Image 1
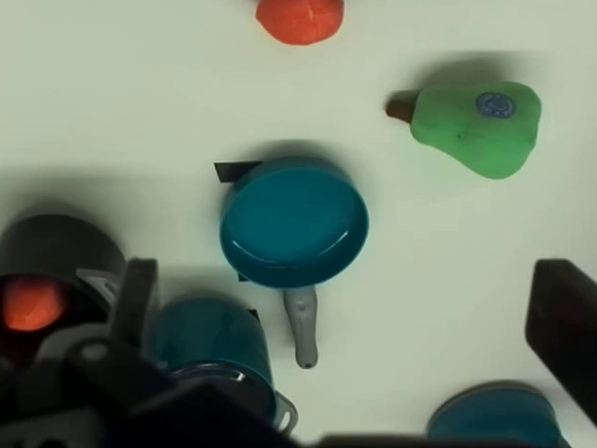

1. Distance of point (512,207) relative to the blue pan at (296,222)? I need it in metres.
Measured in 3D, the distance from the blue pan at (296,222) to point (512,207) is 0.174 metres.
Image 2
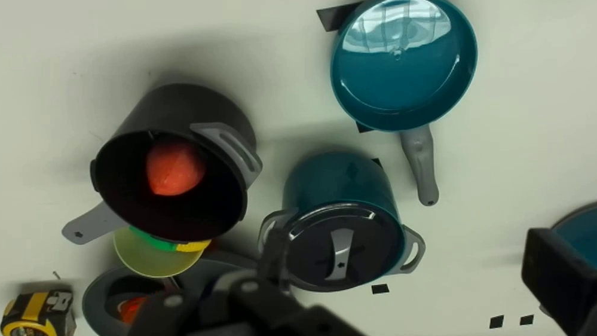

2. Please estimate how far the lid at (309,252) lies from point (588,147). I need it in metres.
The lid at (309,252) and point (588,147) sit about 0.290 metres from each other.
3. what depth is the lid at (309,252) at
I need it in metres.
The estimated depth of the lid at (309,252) from the camera is 0.374 metres.
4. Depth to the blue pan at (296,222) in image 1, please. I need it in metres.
The camera sees the blue pan at (296,222) in image 1 at a depth of 0.549 metres.
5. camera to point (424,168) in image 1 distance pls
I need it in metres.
The photo places point (424,168) in image 1 at a depth of 0.544 metres.
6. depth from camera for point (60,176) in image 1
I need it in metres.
From the lens, point (60,176) in image 1 is about 0.501 metres away.
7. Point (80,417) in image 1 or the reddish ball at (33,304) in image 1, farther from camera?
Given point (80,417) in image 1 and the reddish ball at (33,304) in image 1, the farther one from the lens is the reddish ball at (33,304) in image 1.
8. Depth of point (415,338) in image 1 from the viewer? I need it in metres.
Judging by eye, point (415,338) in image 1 is 0.650 metres from the camera.
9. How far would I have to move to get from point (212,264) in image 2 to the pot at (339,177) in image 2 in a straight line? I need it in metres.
A string stretched from point (212,264) in image 2 to the pot at (339,177) in image 2 would measure 0.205 metres.
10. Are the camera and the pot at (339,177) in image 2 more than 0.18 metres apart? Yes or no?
Yes
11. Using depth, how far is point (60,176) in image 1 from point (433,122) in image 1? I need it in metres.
The segment joining point (60,176) in image 1 and point (433,122) in image 1 has a length of 0.273 metres.
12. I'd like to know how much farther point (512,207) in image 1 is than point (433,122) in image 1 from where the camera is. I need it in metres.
Relative to the camera, point (512,207) in image 1 is deeper than point (433,122) in image 1 by 0.094 metres.
